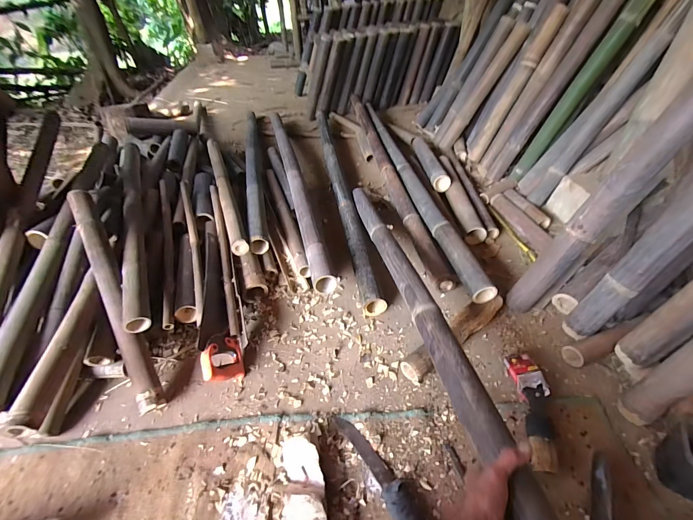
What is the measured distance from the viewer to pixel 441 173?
4.349 ft

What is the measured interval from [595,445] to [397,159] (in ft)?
3.948

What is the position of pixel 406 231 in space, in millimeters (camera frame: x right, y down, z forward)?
(221, -103, 1194)

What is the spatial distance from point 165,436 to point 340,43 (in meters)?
2.068

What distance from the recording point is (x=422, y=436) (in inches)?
27.59

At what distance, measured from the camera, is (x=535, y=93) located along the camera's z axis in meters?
1.279

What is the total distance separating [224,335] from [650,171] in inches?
39.65

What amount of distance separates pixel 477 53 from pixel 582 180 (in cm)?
89.2

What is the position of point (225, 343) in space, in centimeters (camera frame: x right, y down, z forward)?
(-30.3, 20.9, 81.7)

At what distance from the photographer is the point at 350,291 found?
3.369 ft

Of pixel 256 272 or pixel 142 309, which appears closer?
pixel 142 309

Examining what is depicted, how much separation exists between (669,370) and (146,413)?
1094 millimetres

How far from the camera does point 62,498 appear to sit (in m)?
0.630

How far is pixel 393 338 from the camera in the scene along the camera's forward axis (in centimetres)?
89.4

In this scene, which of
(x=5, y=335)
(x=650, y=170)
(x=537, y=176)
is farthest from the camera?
(x=537, y=176)

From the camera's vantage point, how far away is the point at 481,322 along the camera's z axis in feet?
2.846

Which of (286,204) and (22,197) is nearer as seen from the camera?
(22,197)

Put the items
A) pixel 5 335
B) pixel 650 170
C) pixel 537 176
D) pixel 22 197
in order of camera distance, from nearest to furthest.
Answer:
pixel 650 170
pixel 5 335
pixel 22 197
pixel 537 176

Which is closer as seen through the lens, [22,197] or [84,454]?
[84,454]

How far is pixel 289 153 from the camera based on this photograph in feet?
4.874

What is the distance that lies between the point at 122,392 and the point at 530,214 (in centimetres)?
137.9

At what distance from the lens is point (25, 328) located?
2.507 ft

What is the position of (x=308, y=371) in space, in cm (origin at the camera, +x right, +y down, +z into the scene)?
(-9.7, 28.4, 82.6)
